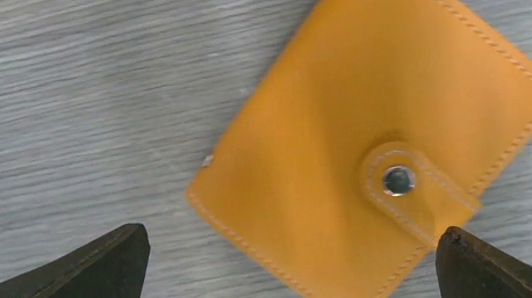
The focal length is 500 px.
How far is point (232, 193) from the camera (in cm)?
17.0
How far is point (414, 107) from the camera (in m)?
0.154
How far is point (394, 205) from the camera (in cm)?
15.8
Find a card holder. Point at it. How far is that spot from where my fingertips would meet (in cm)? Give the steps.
Where the fingertips would meet: pixel (287, 240), depth ≈ 14.9 cm
Card holder: pixel (395, 109), depth ≈ 15.5 cm
Forward = object depth - fingertip depth = 15.5 - 14.9 = 0.6 cm
Right of the fingertips ≈ 3.3 cm
Down from the fingertips ≈ -4.0 cm
Straight-line distance = √(forward² + right² + down²) = √(0.6² + 3.3² + (-4.0)²) = 5.2 cm
